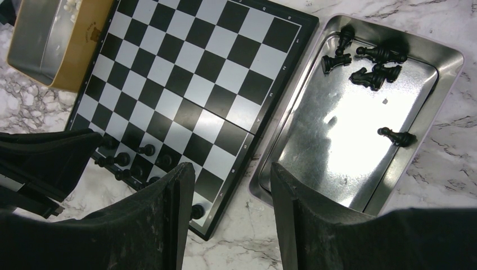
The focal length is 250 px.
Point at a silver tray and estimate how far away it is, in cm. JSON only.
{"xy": [322, 140], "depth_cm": 26.4}
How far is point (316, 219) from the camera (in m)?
0.063
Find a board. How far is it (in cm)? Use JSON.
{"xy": [196, 58], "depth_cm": 30.0}
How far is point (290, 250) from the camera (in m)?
0.089
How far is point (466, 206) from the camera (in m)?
0.226
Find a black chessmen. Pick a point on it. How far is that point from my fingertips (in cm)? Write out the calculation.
Where the fingertips would meet: at (231, 167), depth ≈ 14.9 cm
Black chessmen: at (330, 62), depth ≈ 25.3 cm
Ahead = object depth - fingertip depth = 25.3 - 14.9 = 10.4 cm
Right of the fingertips ≈ 9.9 cm
Down from the fingertips ≈ -9.6 cm
Straight-line distance = √(ahead² + right² + down²) = √(10.4² + 9.9² + (-9.6)²) = 17.3 cm
